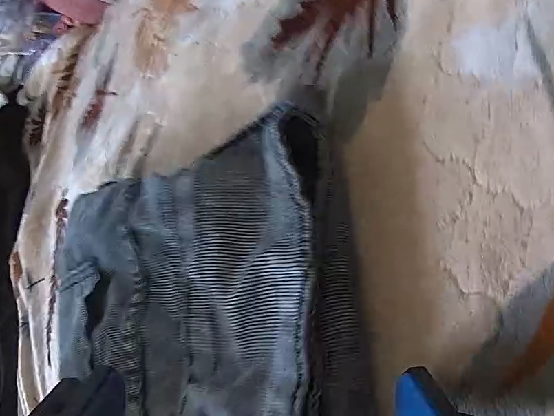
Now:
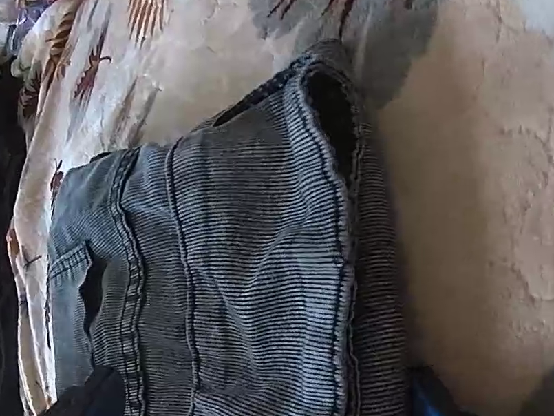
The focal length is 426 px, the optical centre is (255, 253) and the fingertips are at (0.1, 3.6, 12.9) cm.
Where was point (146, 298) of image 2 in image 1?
[147, 304]
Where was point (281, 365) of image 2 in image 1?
[258, 353]
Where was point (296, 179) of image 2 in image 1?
[272, 202]
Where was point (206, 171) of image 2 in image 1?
[200, 197]
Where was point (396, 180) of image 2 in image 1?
[353, 200]
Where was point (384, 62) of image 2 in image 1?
[349, 104]
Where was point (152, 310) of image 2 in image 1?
[152, 314]
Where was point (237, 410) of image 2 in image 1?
[222, 395]
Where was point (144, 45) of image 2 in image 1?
[148, 84]
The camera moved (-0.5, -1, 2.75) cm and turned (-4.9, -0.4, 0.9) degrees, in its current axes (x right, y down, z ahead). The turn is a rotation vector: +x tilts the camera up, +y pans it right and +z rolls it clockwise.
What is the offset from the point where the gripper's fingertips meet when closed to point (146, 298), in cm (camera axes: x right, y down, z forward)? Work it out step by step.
Match in image 1: (147, 304)
Lens distortion: small
Without the rotation = (147, 304) rotated by (4.9, 0.4, -0.9) degrees = (151, 269)
Parallax in y = 269 − 298 = -29 px
Pixels from centre = 269 − 253 = 16 px
Depth = (focal length × move down − pixels from centre × move ahead) ÷ parallax = (426 × (-1) − 16 × 2.75) ÷ (-29) = (-426 − 44) ÷ (-29) = -470 ÷ (-29) = 16.2 cm
Right of the camera ≈ -4.3 cm
Down from the camera ≈ 1.8 cm
Offset = (right, down, depth) − fingertips = (-4.3, 1.8, 16.2) − (0.1, 3.6, 12.9) = (-4.4, -1.8, 3.3) cm
Between the fingers? no
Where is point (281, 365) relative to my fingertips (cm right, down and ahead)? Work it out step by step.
Match in image 1: (258, 353)
Lens distortion: small
Without the rotation = (258, 353) rotated by (4.9, 0.4, -0.9) degrees = (262, 315)
Parallax in y = 315 − 365 = -50 px
Pixels from centre = 315 − 253 = 62 px
Depth = (focal length × move down − pixels from centre × move ahead) ÷ parallax = (426 × (-1) − 62 × 2.75) ÷ (-50) = (-426 − 170.5) ÷ (-50) = -596.5 ÷ (-50) = 11.9 cm
Right of the camera = (x − centre x) × depth ÷ focal length = (281 − 255) × 11.9 ÷ 426 = 0.7 cm
Down from the camera = (y − centre y) × depth ÷ focal length = (365 − 253) × 11.9 ÷ 426 = 3.1 cm
Offset = (right, down, depth) − fingertips = (0.7, 3.1, 11.9) − (0.1, 3.6, 12.9) = (0.6, -0.5, -1.0) cm
Between the fingers? yes
